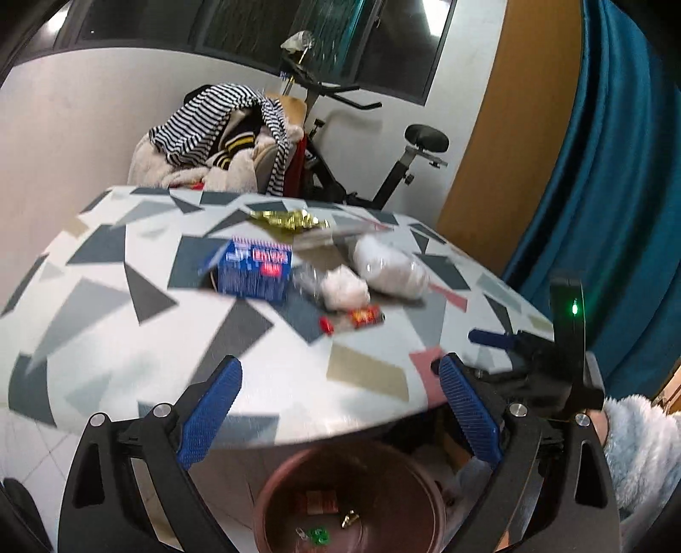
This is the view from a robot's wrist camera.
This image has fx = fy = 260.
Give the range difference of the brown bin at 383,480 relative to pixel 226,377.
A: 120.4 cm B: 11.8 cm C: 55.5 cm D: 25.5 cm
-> D
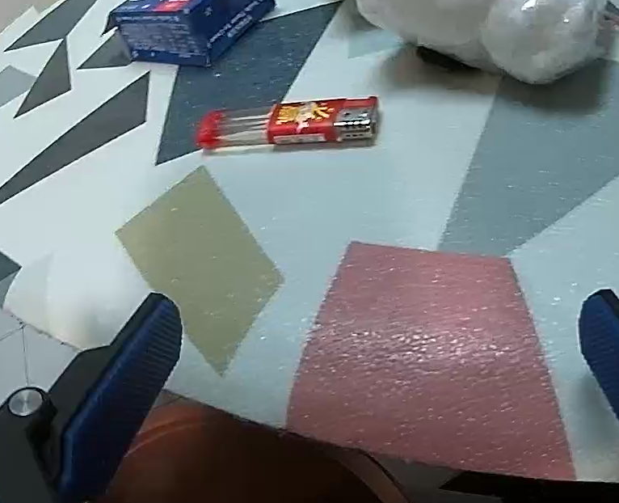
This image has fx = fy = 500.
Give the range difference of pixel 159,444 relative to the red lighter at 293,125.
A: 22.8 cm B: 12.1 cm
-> B
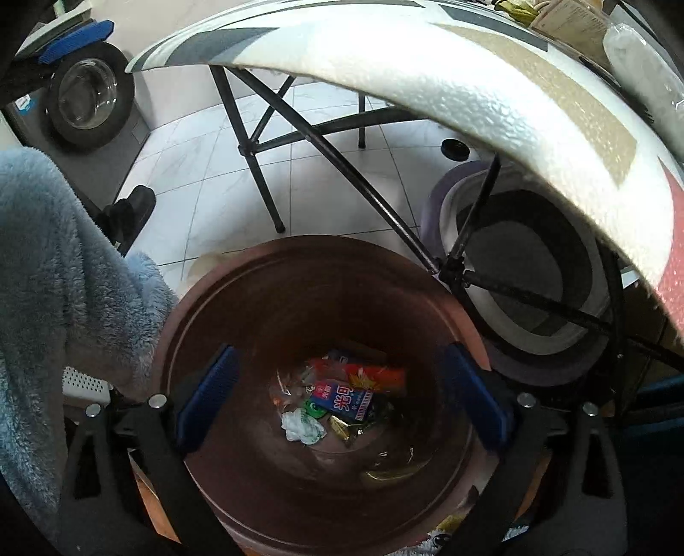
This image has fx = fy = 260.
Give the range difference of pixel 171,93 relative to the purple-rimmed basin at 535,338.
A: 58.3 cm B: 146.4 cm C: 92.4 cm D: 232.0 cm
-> A
